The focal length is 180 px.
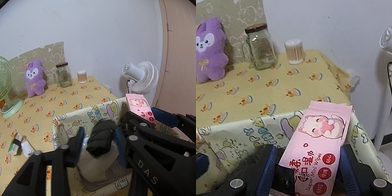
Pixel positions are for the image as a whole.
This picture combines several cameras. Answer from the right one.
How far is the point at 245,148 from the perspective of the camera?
8.45 inches

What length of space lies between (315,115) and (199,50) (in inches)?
21.85

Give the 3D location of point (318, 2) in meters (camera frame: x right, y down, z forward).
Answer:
(0.085, -0.354, 0.587)

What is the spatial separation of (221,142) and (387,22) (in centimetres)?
75.3

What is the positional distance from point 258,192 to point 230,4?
65.7 centimetres

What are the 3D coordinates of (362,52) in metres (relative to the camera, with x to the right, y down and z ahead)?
(0.288, -0.198, 0.708)

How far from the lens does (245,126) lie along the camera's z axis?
200 mm

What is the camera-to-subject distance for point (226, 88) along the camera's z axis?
0.515 meters

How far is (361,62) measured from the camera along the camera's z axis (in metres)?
0.736

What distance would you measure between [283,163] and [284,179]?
1.2 centimetres

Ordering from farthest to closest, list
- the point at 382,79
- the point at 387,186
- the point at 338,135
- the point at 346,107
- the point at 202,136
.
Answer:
the point at 382,79
the point at 202,136
the point at 346,107
the point at 338,135
the point at 387,186

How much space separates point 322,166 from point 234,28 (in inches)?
25.01

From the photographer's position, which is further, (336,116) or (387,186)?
(336,116)

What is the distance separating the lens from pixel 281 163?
118 millimetres

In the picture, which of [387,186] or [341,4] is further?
[341,4]

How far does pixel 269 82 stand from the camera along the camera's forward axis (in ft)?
1.603

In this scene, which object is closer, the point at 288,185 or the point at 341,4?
the point at 288,185

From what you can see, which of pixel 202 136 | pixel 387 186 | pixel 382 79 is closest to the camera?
pixel 387 186

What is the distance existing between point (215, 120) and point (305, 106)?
0.704ft

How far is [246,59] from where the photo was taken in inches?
26.88

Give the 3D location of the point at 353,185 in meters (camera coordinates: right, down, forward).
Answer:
(0.029, 0.044, 0.078)

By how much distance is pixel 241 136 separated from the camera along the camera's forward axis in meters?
0.205

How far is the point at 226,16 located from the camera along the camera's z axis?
0.582 metres
